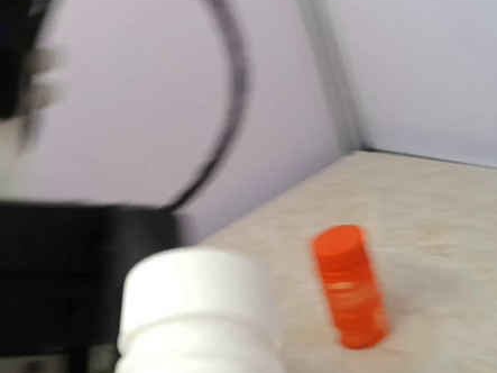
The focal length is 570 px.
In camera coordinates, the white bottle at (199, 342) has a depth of 8.5 cm.
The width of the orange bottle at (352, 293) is 4.6 cm.
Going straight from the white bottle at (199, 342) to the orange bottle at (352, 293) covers 43.1 cm.
